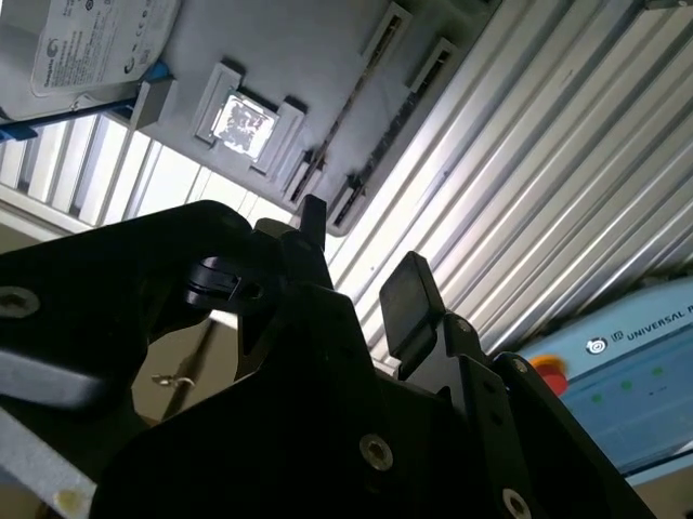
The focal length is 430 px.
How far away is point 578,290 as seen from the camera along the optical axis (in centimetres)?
37.1

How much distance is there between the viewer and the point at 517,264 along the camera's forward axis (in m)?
0.36

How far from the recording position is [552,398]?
3.96 inches

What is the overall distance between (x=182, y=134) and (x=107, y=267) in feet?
0.84

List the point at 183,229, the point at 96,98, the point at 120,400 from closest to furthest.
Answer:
the point at 120,400
the point at 183,229
the point at 96,98

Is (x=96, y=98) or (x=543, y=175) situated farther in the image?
(x=543, y=175)

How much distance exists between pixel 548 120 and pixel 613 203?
0.297ft

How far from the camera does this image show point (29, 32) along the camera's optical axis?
0.16 m

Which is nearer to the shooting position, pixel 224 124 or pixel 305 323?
pixel 305 323

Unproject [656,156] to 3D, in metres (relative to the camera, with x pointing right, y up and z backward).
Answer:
(0.232, 0.077, -0.316)

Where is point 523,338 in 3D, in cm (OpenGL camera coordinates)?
(16.5, -7.5, -39.7)

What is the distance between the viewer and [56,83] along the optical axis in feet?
0.63

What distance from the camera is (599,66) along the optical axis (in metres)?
0.29

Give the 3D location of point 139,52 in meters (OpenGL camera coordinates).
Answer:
(-0.120, 0.120, -0.246)

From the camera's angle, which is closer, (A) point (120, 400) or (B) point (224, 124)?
(A) point (120, 400)

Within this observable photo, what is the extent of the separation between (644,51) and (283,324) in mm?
324

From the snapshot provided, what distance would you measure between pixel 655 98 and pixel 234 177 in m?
0.30

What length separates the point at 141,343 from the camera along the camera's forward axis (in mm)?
68

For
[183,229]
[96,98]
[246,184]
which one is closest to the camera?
[183,229]

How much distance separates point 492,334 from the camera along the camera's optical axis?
0.40m

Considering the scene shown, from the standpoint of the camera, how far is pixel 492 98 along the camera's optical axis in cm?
29.9

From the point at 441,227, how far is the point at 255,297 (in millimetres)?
264
